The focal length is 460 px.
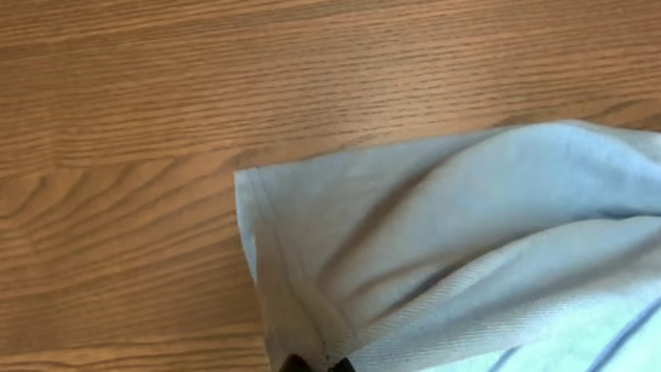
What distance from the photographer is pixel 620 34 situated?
0.317 metres

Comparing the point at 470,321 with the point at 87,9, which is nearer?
the point at 470,321

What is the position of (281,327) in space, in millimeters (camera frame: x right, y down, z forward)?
(-34, 98, 315)

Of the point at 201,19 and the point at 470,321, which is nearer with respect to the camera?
the point at 470,321

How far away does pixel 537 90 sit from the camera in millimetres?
316

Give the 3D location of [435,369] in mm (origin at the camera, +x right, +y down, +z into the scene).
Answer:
(68, 119, 293)

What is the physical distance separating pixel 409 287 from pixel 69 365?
243 mm

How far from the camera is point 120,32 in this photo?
316 mm

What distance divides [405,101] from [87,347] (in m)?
0.277

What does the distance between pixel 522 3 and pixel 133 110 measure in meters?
0.272

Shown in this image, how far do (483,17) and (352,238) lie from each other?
172mm

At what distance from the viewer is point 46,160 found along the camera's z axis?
31.4cm

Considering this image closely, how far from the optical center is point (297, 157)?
0.315 metres

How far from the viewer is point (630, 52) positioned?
317mm

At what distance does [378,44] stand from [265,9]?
7.9 cm

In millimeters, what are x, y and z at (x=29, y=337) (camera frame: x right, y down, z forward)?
(-211, 106, 312)

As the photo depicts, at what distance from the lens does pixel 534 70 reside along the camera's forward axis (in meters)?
0.317

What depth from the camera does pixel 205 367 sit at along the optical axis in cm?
31.3

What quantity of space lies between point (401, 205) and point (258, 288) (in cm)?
11.2

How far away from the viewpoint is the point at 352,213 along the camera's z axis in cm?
31.6
